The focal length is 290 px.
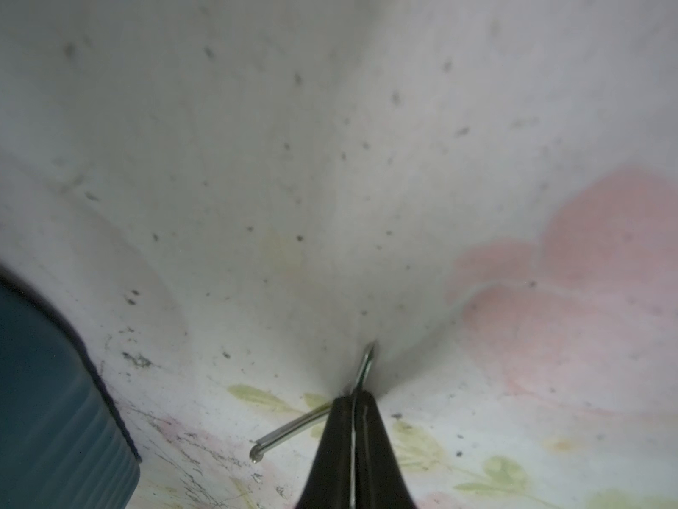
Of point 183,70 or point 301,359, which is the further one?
point 301,359

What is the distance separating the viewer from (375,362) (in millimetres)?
83

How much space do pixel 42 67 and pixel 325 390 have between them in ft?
0.335

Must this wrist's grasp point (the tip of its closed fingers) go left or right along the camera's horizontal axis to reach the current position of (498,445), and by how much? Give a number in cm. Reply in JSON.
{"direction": "right", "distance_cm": 4.8}

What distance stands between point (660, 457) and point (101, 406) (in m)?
0.217

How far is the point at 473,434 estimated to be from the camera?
3.64 inches

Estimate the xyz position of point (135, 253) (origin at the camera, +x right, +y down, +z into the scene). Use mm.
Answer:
(-57, 0, 82)

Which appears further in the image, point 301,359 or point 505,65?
point 301,359

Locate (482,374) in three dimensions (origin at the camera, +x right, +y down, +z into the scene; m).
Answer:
(0.038, 0.030, 0.075)

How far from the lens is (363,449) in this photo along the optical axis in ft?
0.234

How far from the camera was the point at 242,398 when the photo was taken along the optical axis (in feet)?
0.391

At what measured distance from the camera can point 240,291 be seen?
8.0 cm

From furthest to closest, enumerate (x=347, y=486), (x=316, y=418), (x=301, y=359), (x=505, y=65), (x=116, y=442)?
(x=116, y=442)
(x=316, y=418)
(x=301, y=359)
(x=347, y=486)
(x=505, y=65)

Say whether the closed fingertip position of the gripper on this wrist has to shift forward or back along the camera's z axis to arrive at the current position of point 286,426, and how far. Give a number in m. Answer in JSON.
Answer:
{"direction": "forward", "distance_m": 0.029}

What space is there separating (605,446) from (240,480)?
199 mm

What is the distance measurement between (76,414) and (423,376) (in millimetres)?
147

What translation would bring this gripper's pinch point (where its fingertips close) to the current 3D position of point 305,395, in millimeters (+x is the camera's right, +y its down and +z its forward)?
(-17, -1, 9)

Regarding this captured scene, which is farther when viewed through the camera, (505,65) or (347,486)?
(347,486)

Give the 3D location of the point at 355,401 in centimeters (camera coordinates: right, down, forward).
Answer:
(0.5, 4.3, 9.1)

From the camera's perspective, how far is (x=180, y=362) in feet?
0.372

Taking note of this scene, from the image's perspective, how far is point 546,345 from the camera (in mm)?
64

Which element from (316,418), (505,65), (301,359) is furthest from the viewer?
(316,418)

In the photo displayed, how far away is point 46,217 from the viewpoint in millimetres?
82

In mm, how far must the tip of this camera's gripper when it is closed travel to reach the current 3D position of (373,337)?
34

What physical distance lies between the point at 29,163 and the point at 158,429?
0.154 metres

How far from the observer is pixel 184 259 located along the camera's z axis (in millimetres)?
78

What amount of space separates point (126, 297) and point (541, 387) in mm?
125
